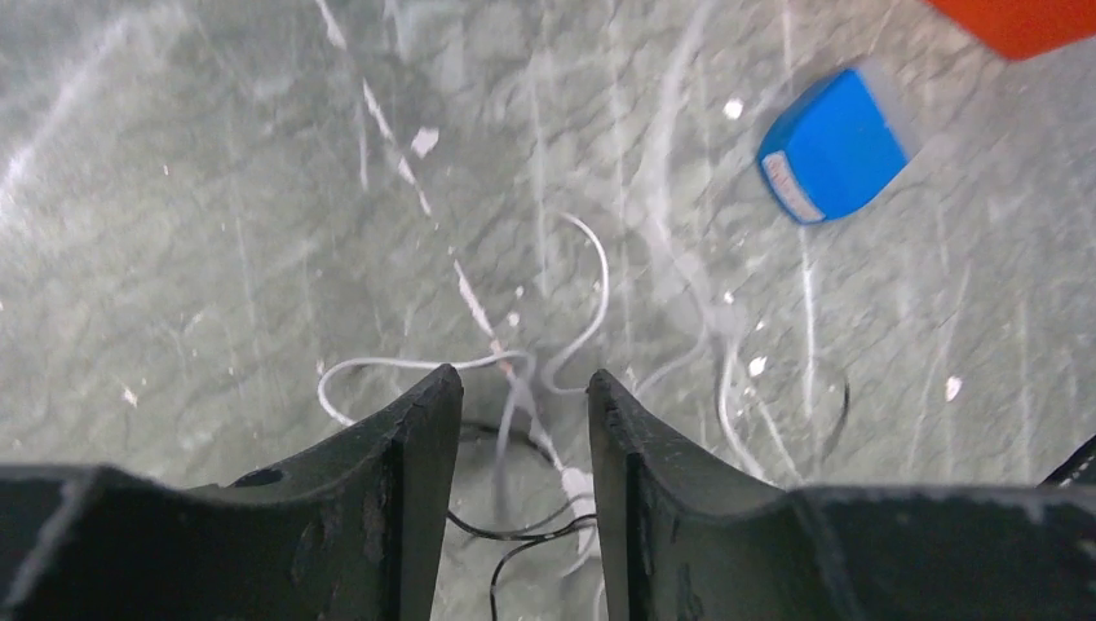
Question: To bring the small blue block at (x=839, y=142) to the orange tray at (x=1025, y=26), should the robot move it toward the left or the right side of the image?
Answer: right

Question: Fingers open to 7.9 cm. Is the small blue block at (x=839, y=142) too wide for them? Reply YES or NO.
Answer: NO

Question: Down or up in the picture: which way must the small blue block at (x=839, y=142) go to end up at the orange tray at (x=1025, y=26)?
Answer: up

